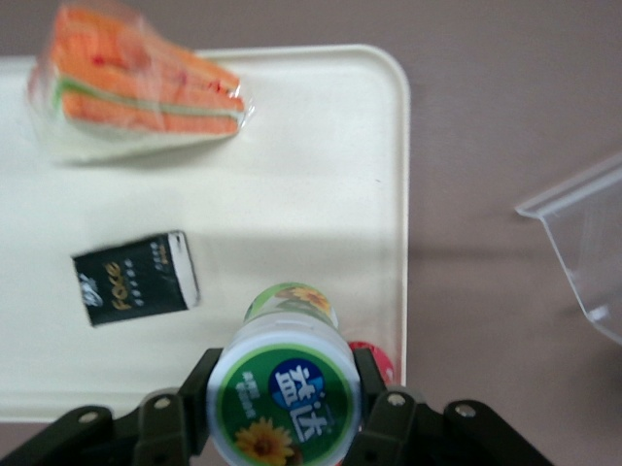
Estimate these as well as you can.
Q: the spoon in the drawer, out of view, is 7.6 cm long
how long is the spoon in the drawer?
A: the spoon in the drawer is 7.6 cm long.
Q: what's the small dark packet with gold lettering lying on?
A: on the tray
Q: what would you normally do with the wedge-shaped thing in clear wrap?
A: eat it as a sandwich
Q: distance from the cream-beige tray at <292, 184> to the spot at <283, 402>? A rough figure will do.
A: 166 mm
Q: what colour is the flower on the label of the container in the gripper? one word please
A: yellow
